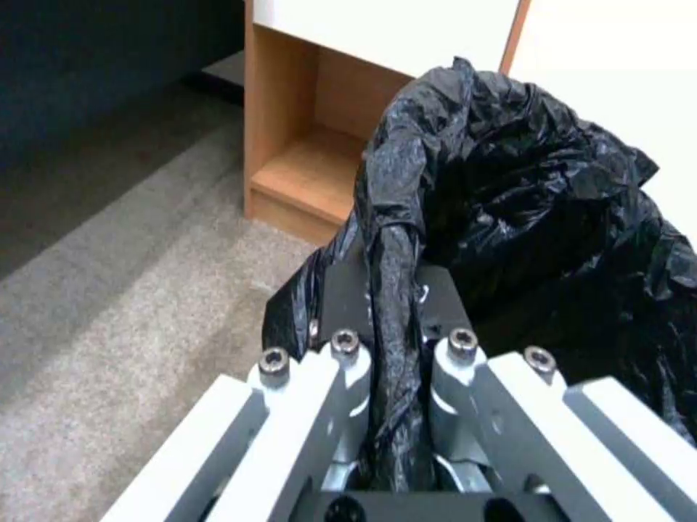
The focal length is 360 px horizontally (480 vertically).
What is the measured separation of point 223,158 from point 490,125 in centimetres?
77.7

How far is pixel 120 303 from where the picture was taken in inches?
20.43

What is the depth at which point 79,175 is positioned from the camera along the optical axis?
69.8cm

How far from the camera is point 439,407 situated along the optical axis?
3.44 inches

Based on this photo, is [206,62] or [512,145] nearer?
[512,145]

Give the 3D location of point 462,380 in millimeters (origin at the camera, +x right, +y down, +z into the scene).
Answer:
(27, 21, 82)

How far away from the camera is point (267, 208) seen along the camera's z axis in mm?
691

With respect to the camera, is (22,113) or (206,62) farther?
(206,62)

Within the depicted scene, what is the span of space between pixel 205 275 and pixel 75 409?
223 millimetres

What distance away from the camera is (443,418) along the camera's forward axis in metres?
0.089

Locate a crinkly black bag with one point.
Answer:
(523, 202)

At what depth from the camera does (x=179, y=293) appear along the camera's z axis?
550 millimetres

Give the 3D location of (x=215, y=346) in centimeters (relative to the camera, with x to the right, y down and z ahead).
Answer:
(-18.7, 9.2, 50.1)

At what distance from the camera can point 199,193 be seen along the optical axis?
0.726 meters

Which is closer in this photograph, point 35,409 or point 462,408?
point 462,408

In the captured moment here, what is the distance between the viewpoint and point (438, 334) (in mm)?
92

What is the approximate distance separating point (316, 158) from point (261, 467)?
2.408ft

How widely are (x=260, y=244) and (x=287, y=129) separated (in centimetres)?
21.4
